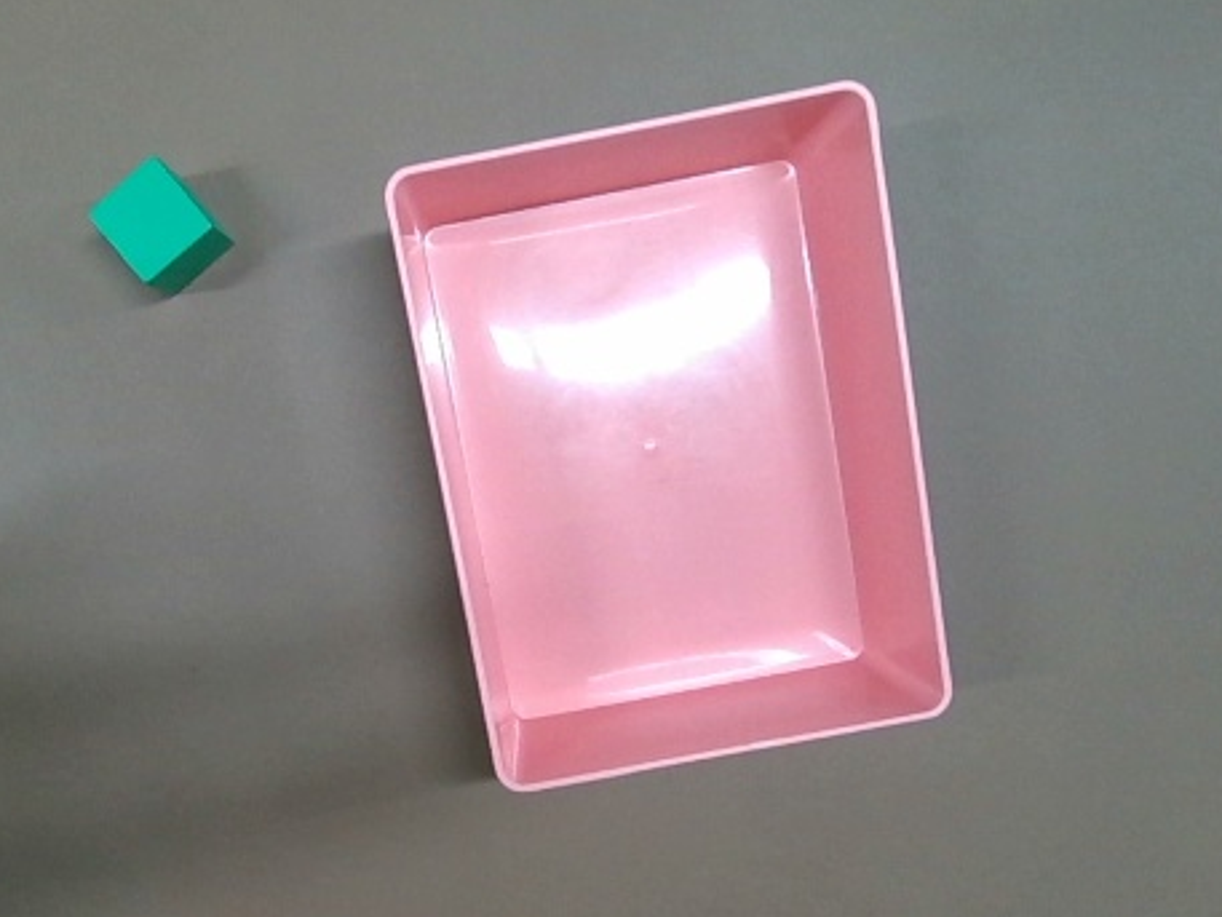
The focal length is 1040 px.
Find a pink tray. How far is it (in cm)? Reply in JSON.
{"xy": [905, 471], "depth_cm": 52.7}
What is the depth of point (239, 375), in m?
0.611
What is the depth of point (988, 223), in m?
0.592
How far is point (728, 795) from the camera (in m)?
0.645
